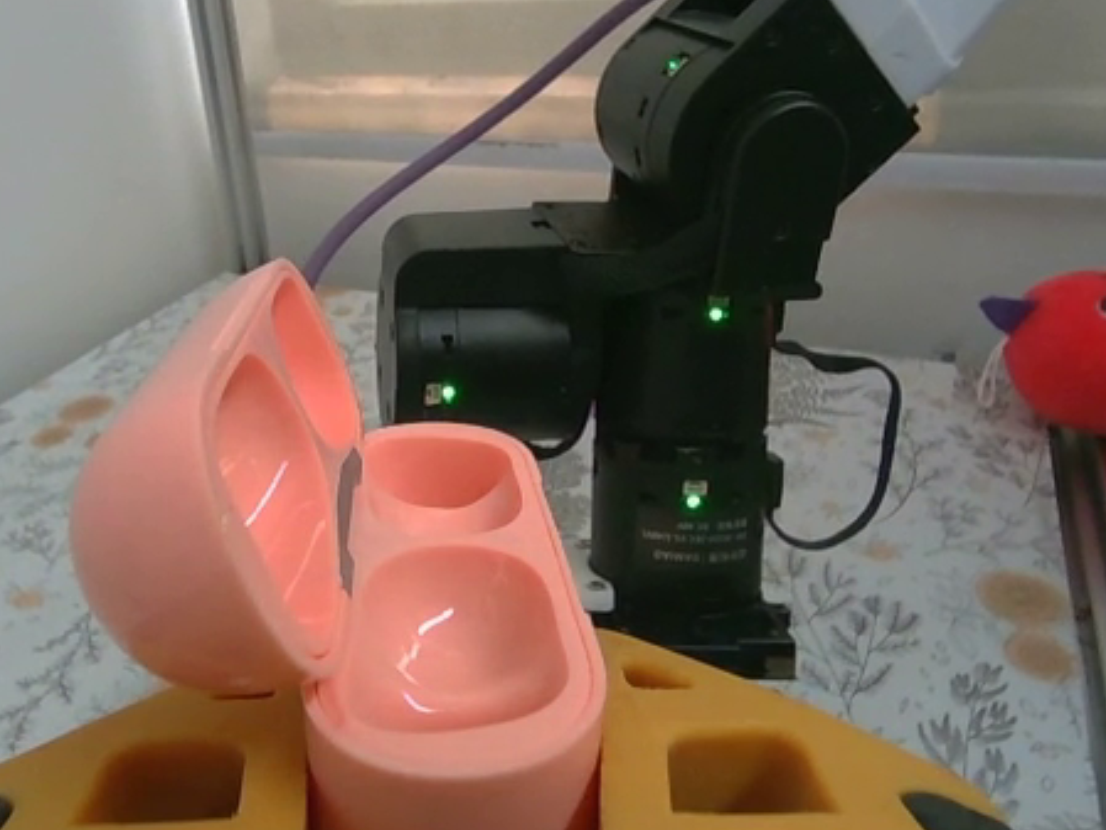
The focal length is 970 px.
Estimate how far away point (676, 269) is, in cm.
27.8
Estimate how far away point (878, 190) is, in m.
0.757
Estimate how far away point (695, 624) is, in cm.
29.9
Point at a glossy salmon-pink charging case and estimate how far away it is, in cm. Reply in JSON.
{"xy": [479, 811], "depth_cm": 6.0}
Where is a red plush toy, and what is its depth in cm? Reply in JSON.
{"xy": [1087, 331], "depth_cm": 55.2}
